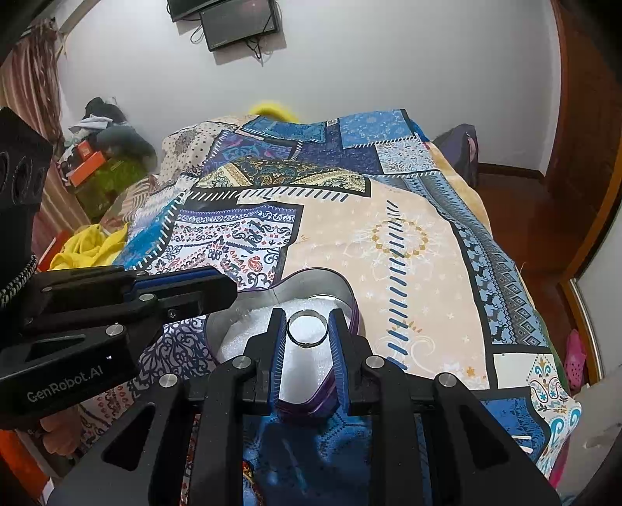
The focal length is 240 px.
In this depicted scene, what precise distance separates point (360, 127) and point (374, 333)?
0.60 m

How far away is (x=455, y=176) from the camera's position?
0.41 meters

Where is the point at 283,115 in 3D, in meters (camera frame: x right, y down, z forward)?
(-0.108, -0.802, 1.188)

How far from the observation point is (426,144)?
486mm

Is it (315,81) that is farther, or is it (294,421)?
(315,81)

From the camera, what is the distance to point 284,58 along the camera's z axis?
945mm

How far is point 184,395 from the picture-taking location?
0.200 ft

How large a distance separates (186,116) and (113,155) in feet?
1.89

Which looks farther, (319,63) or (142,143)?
(142,143)

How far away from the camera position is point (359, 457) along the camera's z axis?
0.09 metres

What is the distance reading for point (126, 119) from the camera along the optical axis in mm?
1165

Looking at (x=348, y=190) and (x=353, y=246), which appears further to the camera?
(x=348, y=190)

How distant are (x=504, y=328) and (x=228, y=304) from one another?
0.618ft

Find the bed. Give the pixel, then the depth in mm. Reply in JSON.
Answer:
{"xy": [427, 253], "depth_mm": 190}

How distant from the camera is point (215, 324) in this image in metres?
0.15

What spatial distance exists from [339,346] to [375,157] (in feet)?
1.69

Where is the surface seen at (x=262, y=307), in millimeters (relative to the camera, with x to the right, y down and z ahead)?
(-29, 36, 169)

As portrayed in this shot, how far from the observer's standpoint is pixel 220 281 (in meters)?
0.12
